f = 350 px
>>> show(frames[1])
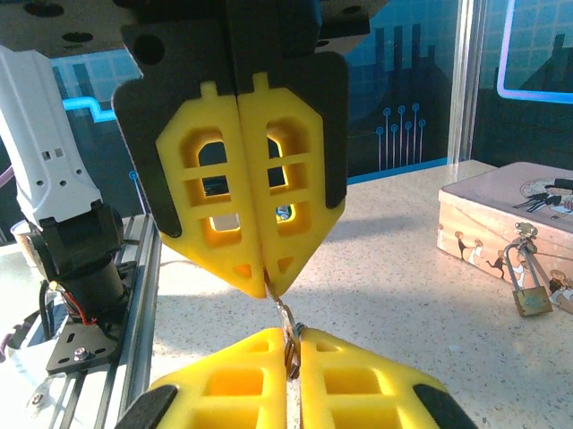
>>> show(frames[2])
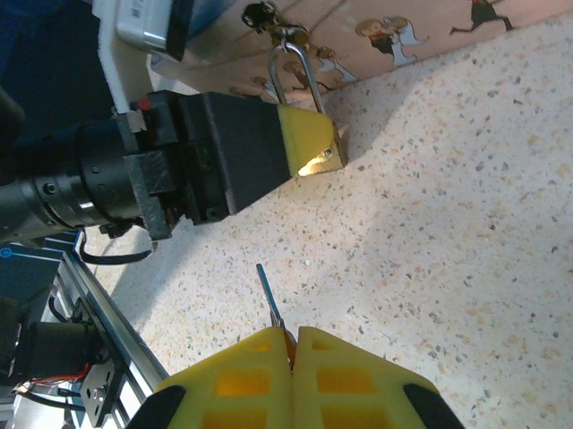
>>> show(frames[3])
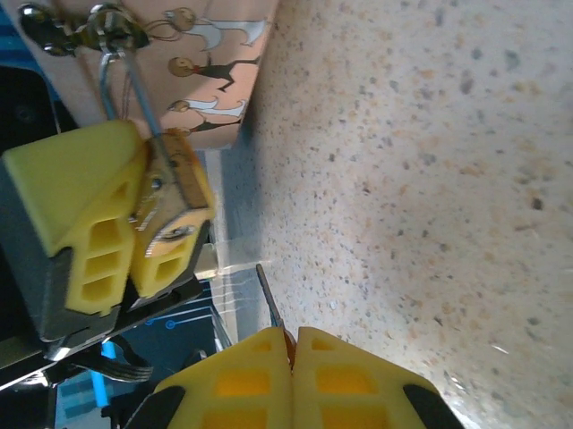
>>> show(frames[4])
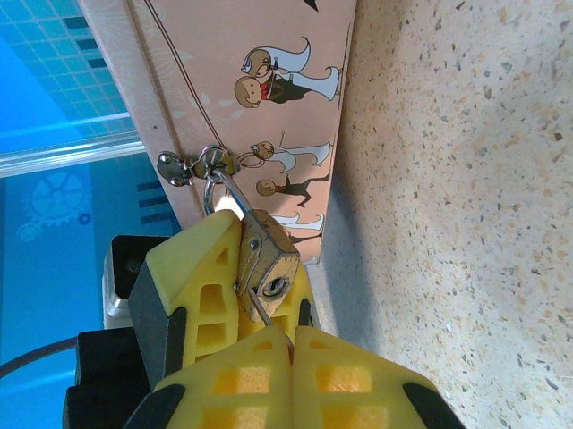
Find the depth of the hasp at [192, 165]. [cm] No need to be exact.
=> Roughly 16 centimetres.
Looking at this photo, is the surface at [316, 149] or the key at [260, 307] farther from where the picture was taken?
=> The surface at [316, 149] lies farther out.
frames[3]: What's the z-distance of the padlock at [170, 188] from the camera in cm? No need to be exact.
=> Approximately 10 centimetres.
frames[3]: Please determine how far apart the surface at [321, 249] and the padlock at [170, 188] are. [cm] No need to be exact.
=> ~8 centimetres
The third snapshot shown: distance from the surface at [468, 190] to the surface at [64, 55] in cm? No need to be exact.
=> Best guess: 14 centimetres.
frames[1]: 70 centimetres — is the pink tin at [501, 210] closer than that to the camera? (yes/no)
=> yes
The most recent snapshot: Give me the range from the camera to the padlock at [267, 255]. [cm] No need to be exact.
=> Its depth is about 11 centimetres.
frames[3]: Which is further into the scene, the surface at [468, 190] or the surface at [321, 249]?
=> The surface at [321, 249] is the more distant one.
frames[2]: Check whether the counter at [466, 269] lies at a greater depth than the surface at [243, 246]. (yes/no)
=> no
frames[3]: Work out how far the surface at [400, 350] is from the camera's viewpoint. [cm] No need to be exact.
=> Maybe 11 centimetres.
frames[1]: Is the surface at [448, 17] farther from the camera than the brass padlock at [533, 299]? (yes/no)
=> yes
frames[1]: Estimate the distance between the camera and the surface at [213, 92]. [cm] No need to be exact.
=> It's 8 centimetres away.
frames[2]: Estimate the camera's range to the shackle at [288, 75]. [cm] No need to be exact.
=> Its depth is about 22 centimetres.
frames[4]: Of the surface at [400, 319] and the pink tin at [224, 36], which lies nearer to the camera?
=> The pink tin at [224, 36] sits closer.
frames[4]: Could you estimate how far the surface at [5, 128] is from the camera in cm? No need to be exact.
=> 77 centimetres or so.
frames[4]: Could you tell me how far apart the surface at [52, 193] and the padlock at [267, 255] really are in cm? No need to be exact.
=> About 92 centimetres, straight-line.
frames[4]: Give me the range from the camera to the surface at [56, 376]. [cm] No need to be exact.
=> The depth is 68 centimetres.
